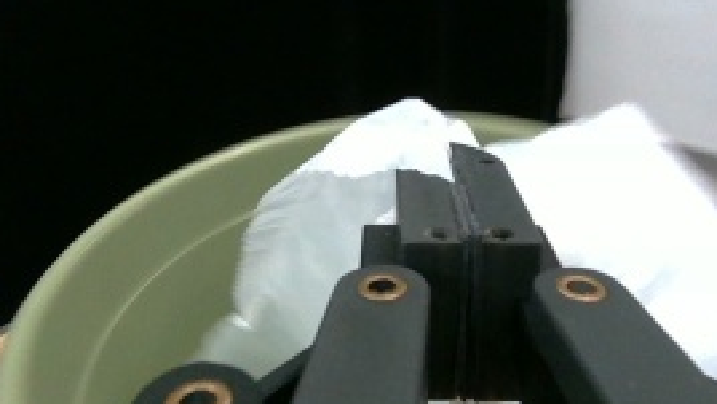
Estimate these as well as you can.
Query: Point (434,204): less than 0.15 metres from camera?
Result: yes
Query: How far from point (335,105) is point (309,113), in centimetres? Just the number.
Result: 8.3
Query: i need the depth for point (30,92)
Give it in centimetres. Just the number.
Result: 101.8
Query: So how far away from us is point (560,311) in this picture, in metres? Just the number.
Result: 0.066
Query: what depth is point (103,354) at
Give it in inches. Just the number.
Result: 8.4
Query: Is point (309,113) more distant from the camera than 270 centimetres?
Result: no
